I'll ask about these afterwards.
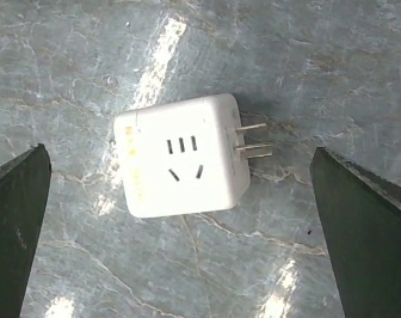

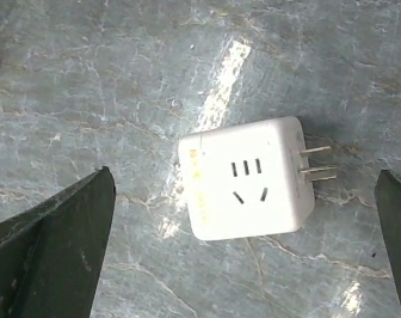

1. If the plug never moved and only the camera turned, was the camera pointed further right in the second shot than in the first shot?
no
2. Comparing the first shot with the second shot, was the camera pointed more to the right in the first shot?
yes
